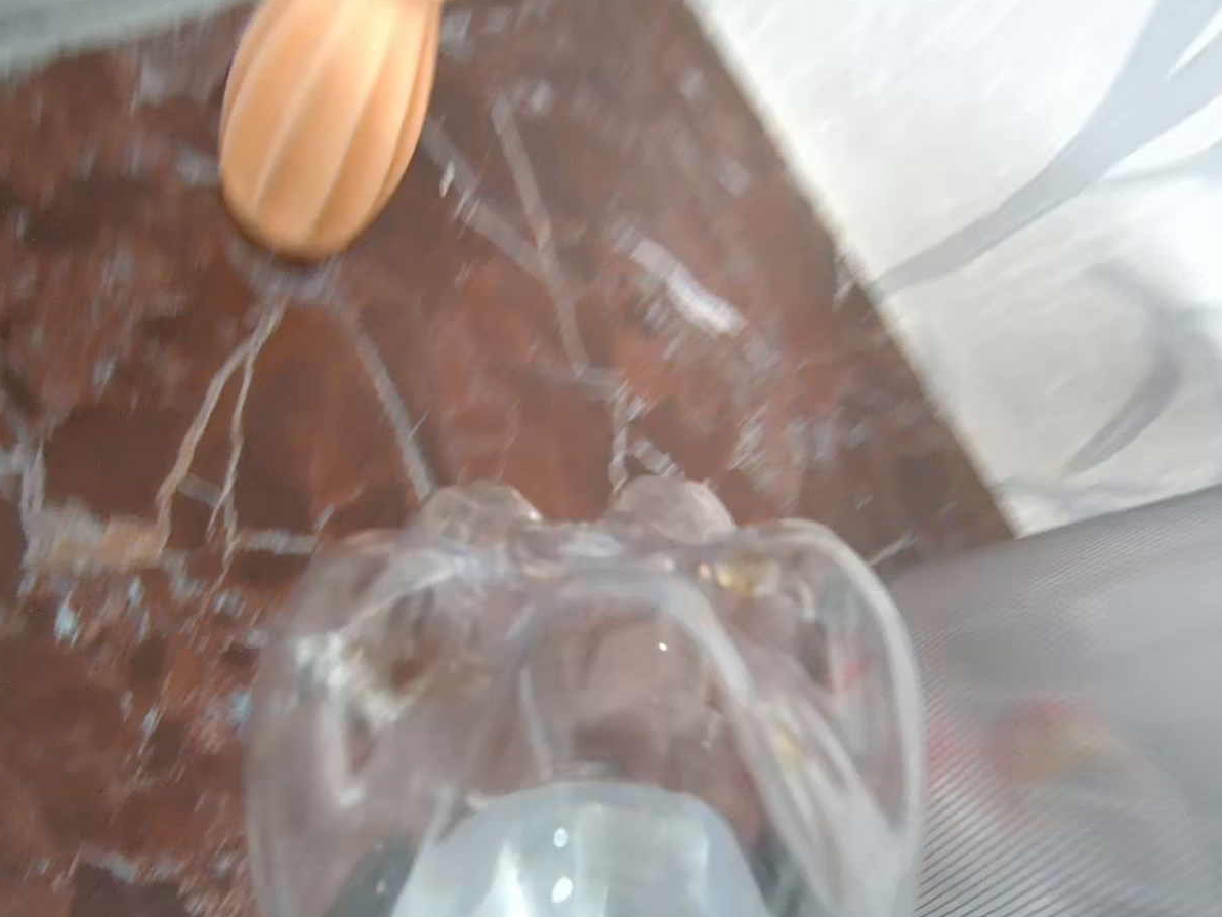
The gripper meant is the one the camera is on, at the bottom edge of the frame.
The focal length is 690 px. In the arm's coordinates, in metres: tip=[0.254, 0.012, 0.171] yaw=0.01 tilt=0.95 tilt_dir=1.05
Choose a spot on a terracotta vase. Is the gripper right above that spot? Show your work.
Terracotta vase: at (330, 85)
Where the gripper would land: (271, 790)
Gap right in the image: about -0.027 m, after correcting for the viewing angle (in raw pixels, the point is right of the landing spot)
Gap up in the image: about 0.183 m
Image right, in the arm's axes = (cos(yaw), sin(yaw)) = (cos(0.01), sin(0.01)) = (1.000, 0.010)
Image up, in the arm's axes = (-sin(yaw), cos(yaw)) = (-0.010, 1.000)
Move = gap right * image right + gap up * image up = -0.027 * (1.000, 0.010) + 0.183 * (-0.010, 1.000) = (-0.029, 0.183) m
Goal = tip + move = (0.254, 0.012) + (-0.029, 0.183) = (0.225, 0.195) m
Length of the move = sqrt((-0.029)^2 + 0.183^2) = 0.185 m
Lined up (within 0.02 m)? 0.185 >= 0.02, so no
